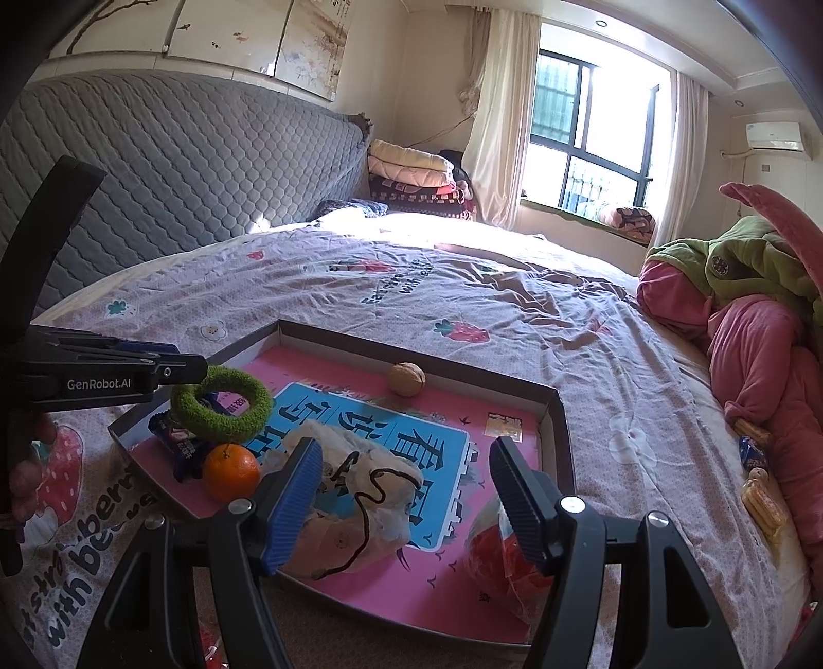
1. pos of the walnut relative to cam, x right, y down, z forward, in millimeters
(-2, 17, 277)
2. The camera defines the axes x right, y down, z forward. What's the position of the dark snack packet relative to it in millimeters?
(-156, 57, 163)
